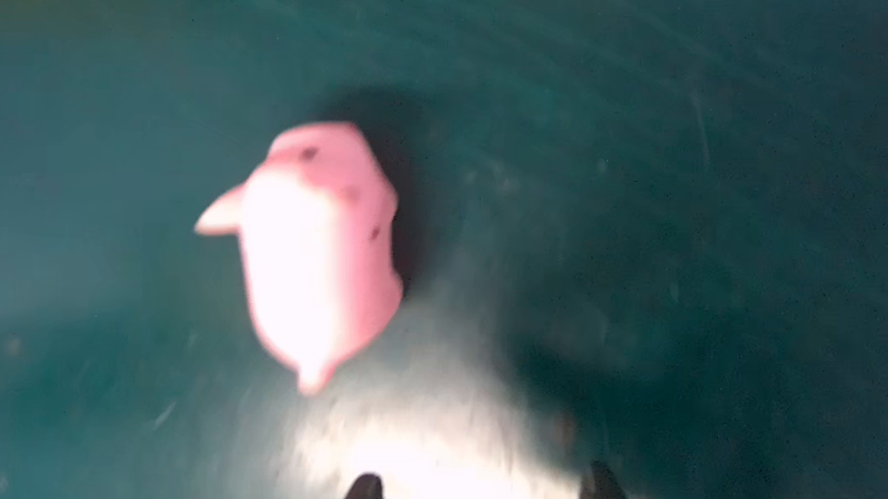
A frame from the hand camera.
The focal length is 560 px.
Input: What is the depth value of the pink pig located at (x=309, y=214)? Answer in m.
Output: 0.105 m
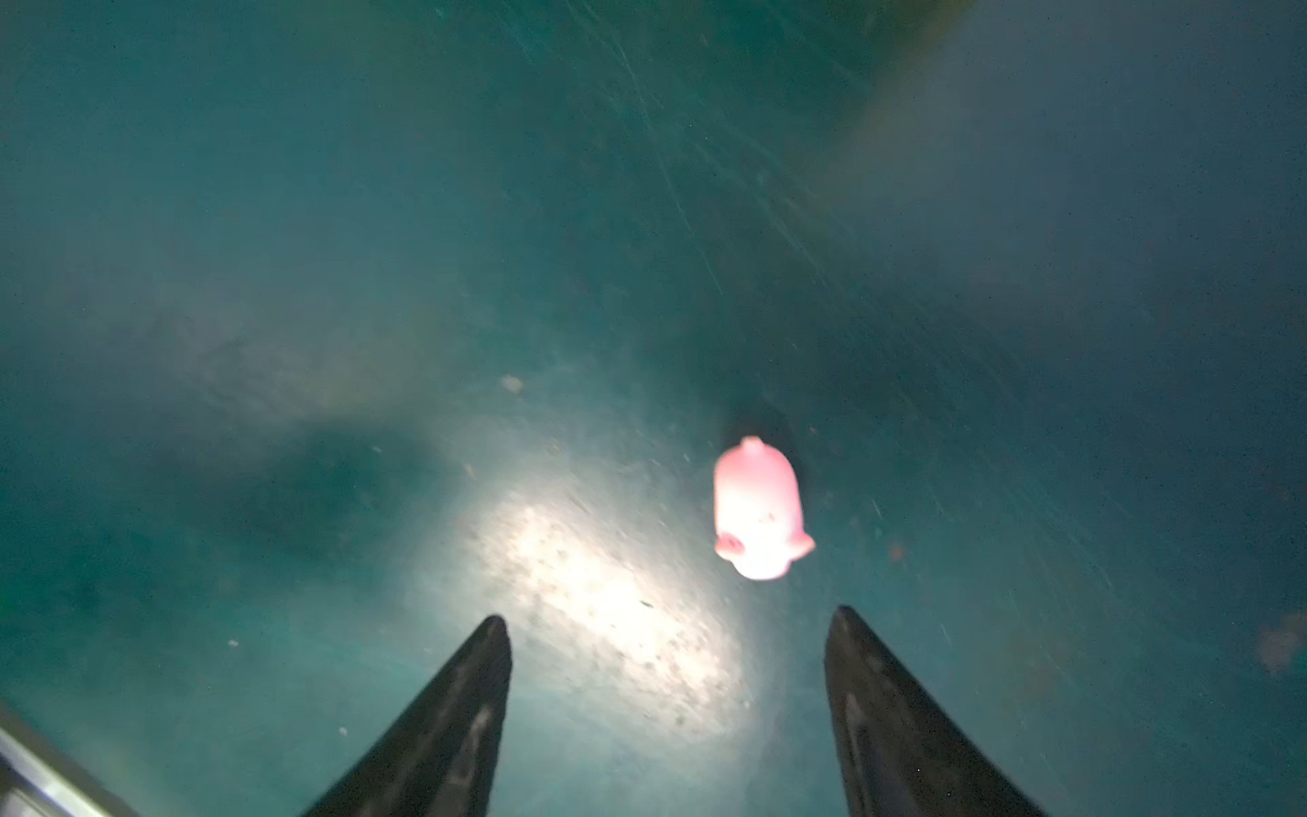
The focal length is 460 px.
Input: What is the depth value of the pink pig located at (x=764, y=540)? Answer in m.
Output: 0.157 m
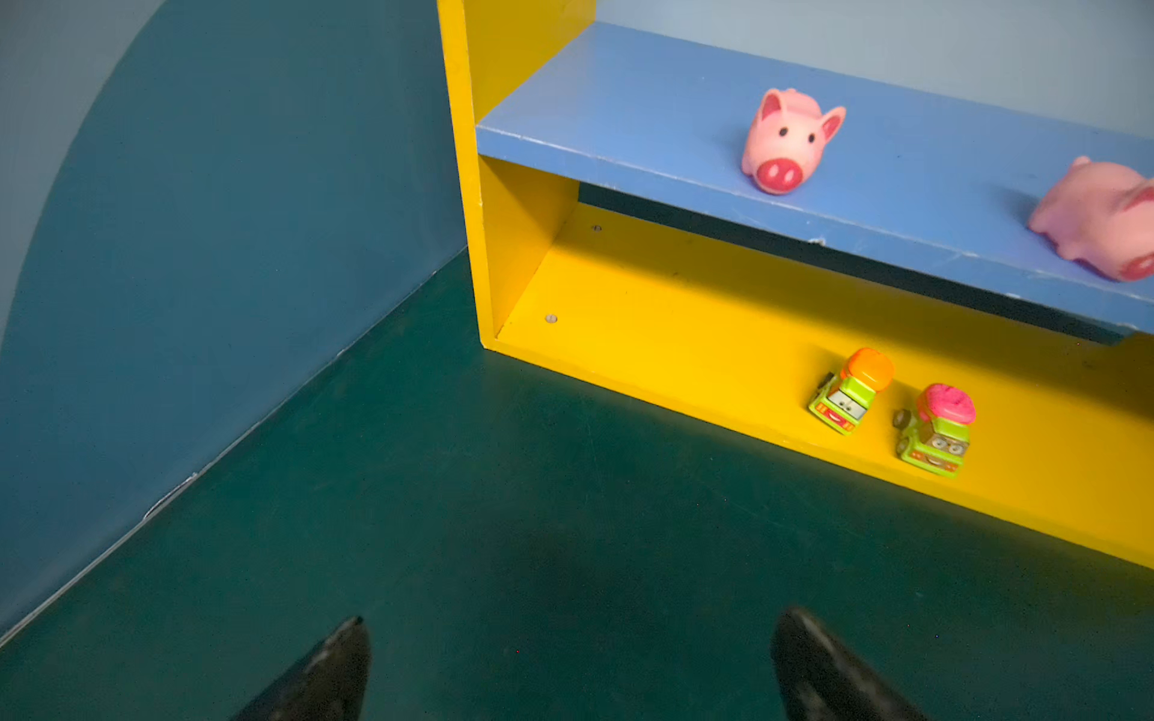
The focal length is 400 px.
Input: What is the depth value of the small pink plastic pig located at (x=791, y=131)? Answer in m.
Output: 0.161 m
